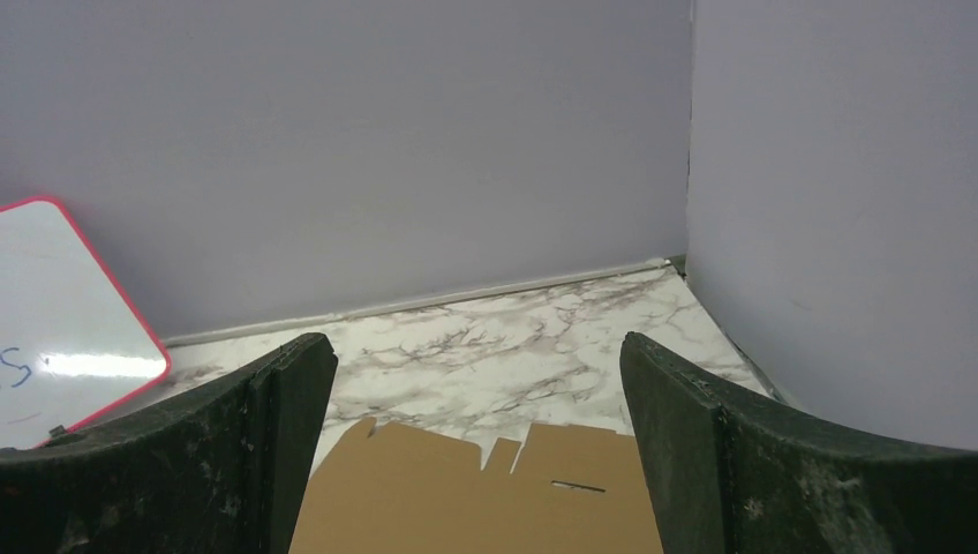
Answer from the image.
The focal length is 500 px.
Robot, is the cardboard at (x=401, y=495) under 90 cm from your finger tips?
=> Yes.
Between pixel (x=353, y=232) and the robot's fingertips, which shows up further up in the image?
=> Pixel (x=353, y=232).
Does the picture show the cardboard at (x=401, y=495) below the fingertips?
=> Yes.
